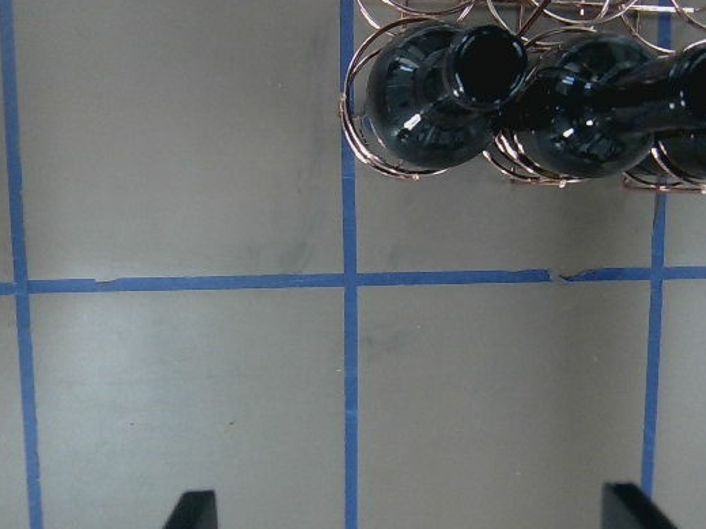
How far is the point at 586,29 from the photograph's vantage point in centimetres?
45.4

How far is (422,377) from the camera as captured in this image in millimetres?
488

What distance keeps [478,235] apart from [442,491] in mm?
205

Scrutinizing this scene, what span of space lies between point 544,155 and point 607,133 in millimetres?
36

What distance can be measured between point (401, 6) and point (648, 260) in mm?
267

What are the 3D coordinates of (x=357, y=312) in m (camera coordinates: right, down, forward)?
(0.003, 0.036, 0.480)

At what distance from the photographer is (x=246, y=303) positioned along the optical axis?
477mm

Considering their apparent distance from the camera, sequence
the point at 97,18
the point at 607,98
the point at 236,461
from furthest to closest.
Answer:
the point at 236,461 → the point at 97,18 → the point at 607,98

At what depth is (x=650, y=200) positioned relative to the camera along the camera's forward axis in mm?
477

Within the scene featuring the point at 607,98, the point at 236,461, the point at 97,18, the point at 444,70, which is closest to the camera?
the point at 444,70

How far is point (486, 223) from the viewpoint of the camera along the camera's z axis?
47.5 cm

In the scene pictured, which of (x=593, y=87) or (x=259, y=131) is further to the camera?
(x=259, y=131)

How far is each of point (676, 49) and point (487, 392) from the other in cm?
29.5

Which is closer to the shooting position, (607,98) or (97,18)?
(607,98)

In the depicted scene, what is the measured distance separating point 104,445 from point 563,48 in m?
0.424

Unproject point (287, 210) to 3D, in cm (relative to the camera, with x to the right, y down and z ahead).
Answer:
(-4.9, -4.1, 47.0)

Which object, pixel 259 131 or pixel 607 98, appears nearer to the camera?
pixel 607 98

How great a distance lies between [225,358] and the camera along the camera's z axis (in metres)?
0.482

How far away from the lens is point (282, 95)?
46.0 cm

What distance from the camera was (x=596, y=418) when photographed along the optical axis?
49.5 cm

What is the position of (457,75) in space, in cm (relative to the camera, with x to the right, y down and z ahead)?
(3.6, -6.5, 21.5)

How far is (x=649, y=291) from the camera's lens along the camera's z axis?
1.591ft

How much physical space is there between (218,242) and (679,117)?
32.9cm
